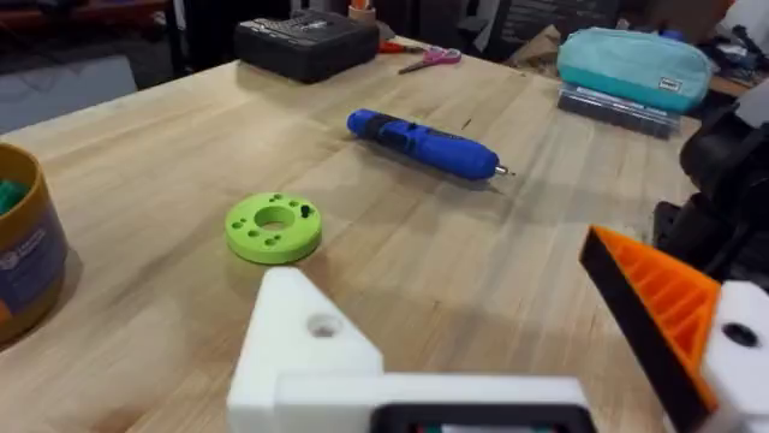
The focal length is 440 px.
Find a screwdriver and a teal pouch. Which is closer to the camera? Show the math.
Screwdriver: pixel (445, 150), depth ≈ 52.9 cm
Teal pouch: pixel (639, 66), depth ≈ 73.0 cm
Depths: 52.9 < 73.0
Closer: screwdriver
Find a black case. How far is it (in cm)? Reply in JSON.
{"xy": [314, 46], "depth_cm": 69.9}
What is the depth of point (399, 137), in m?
0.552
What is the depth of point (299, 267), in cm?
39.1
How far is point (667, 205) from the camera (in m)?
0.512
